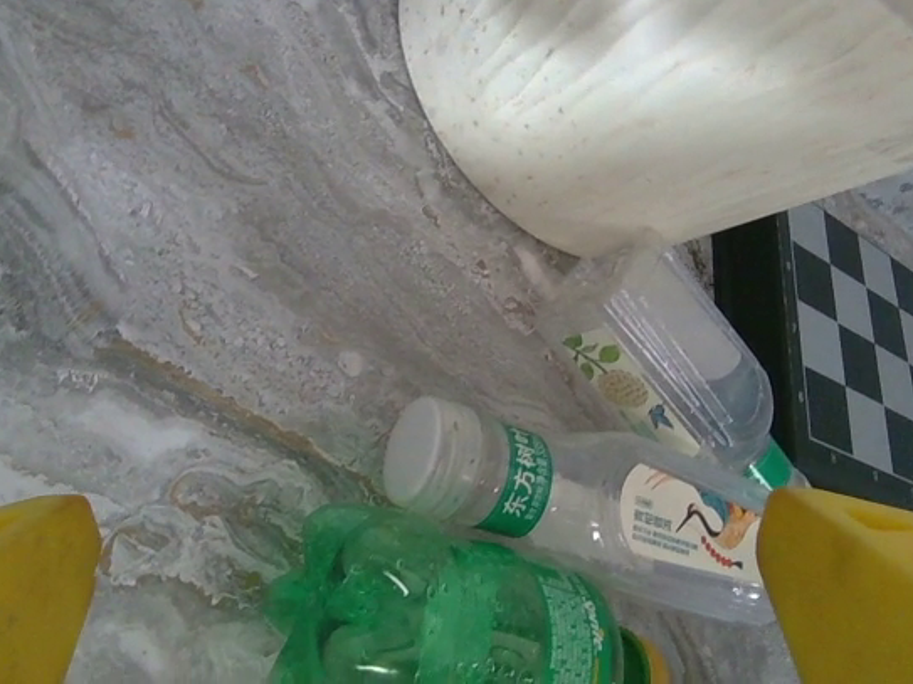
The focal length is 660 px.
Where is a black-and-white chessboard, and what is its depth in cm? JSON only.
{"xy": [860, 330], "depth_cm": 39.9}
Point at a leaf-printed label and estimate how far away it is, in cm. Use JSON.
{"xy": [626, 384], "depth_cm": 28.7}
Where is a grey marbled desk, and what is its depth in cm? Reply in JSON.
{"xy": [205, 214], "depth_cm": 24.5}
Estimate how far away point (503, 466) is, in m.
0.224
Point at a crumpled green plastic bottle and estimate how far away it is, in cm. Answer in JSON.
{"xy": [441, 619], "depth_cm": 18.1}
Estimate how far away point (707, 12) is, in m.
0.205
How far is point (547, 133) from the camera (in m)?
0.274
